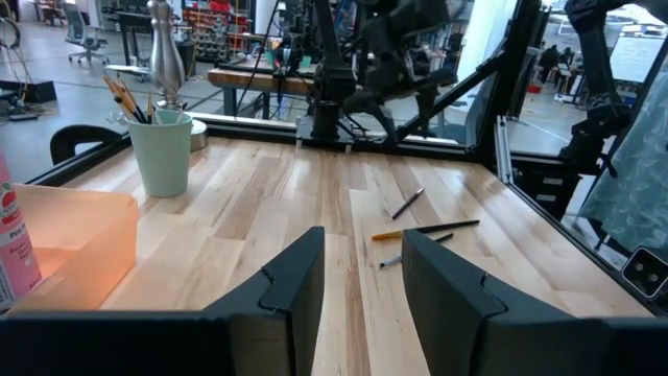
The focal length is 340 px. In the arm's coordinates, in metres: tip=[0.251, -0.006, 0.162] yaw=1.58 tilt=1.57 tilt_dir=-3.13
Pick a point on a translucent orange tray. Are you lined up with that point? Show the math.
Translucent orange tray: pixel (79, 220)
Going straight down, the gripper lands: below the image
Gap right in the image ≈ -0.262 m
Gap up in the image ≈ 0.215 m
Image right, in the arm's axes = (cos(yaw), sin(yaw)) = (cos(1.58), sin(1.58)) = (-0.009, 1.000)
Image up, in the arm's axes = (-sin(yaw), cos(yaw)) = (-1.000, -0.009)
Move = gap right · image right + gap up · image up = -0.262 · (-0.009, 1.000) + 0.215 · (-1.000, -0.009) = (-0.213, -0.264) m
Goal = tip + move = (0.251, -0.006) + (-0.213, -0.264) = (0.038, -0.270) m
Length of the move = √((-0.213)² + (-0.264)²) = 0.339 m
Lined up (within 0.02 m)? 0.339 ≥ 0.02, so no
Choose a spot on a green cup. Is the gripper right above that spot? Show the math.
Green cup: pixel (161, 141)
Going straight down, the gripper lands: below the image
Gap right in the image ≈ -0.233 m
Gap up in the image ≈ 0.335 m
Image right, in the arm's axes = (cos(yaw), sin(yaw)) = (cos(1.58), sin(1.58)) = (-0.009, 1.000)
Image up, in the arm's axes = (-sin(yaw), cos(yaw)) = (-1.000, -0.009)
Move = gap right · image right + gap up · image up = -0.233 · (-0.009, 1.000) + 0.335 · (-1.000, -0.009) = (-0.333, -0.236) m
Goal = tip + move = (0.251, -0.006) + (-0.333, -0.236) = (-0.082, -0.242) m
Length of the move = √((-0.333)² + (-0.236)²) = 0.408 m
Lined up (within 0.02 m)? 0.408 ≥ 0.02, so no
